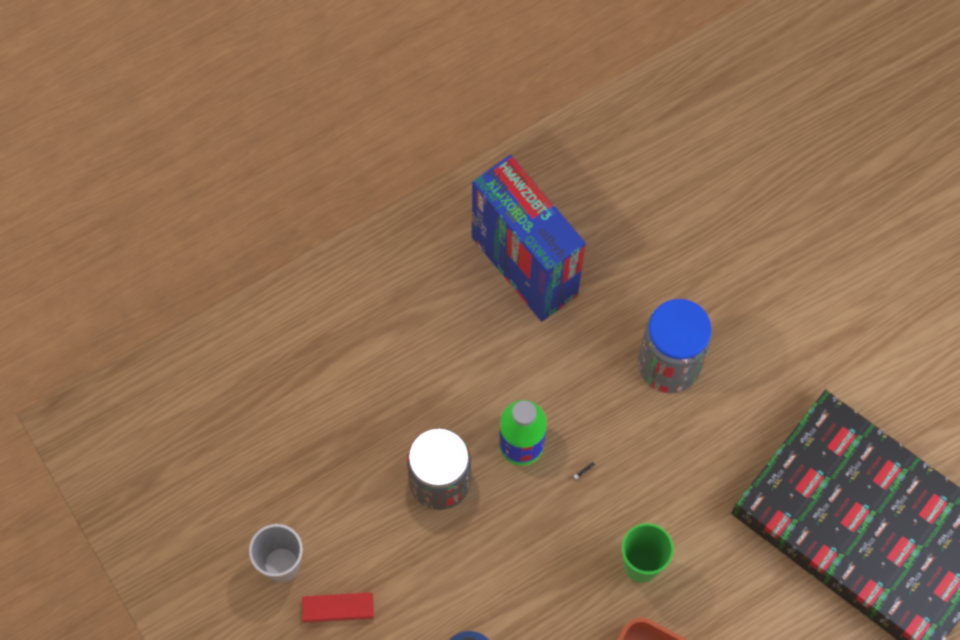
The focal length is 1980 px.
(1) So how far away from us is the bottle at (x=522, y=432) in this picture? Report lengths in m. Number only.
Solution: 2.54
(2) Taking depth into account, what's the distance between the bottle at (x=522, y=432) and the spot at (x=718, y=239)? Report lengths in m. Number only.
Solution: 0.44
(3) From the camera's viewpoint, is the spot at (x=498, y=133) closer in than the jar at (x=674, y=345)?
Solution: No
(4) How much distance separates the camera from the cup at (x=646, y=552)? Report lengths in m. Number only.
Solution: 2.61
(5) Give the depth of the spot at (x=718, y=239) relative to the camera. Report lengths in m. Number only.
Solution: 2.76
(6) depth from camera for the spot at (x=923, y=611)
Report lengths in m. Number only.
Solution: 2.53
